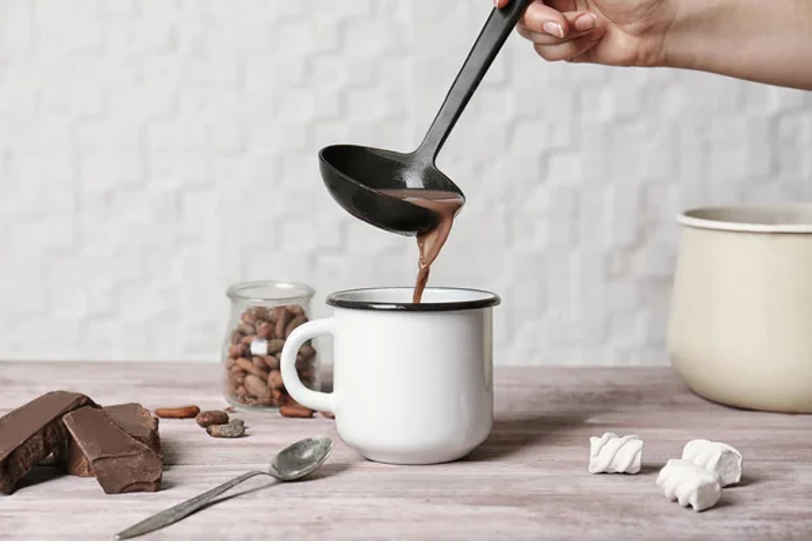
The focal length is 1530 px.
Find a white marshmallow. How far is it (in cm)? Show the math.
Pixel: (689, 484)
Endpoints: (661, 471), (719, 498)
Apparent size = sqrt((719 - 661)^2 + (498 - 471)^2) = 64 px
True size ≈ 3.1 cm
Distance = focal length * true size / apparent size = 1530 * 3.1 / 64 = 74.1 cm
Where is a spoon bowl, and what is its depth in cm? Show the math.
Pixel: (301, 459)
Endpoints: (268, 474), (332, 442)
Apparent size = sqrt((332 - 268)^2 + (474 - 442)^2) = 72 px
True size ≈ 3.7 cm
Distance = focal length * true size / apparent size = 1530 * 3.7 / 72 = 78.6 cm
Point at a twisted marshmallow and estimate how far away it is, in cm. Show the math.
Pixel: (715, 459)
Endpoints: (685, 444), (740, 472)
Apparent size = sqrt((740 - 685)^2 + (472 - 444)^2) = 62 px
True size ≈ 3.1 cm
Distance = focal length * true size / apparent size = 1530 * 3.1 / 62 = 76.5 cm
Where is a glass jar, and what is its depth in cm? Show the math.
Pixel: (264, 342)
Endpoints: (253, 409), (274, 281)
Apparent size = sqrt((274 - 253)^2 + (409 - 281)^2) = 130 px
True size ≈ 7.8 cm
Distance = focal length * true size / apparent size = 1530 * 7.8 / 130 = 91.8 cm
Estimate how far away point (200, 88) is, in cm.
106.4
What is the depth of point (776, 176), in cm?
107.5
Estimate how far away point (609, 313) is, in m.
1.088
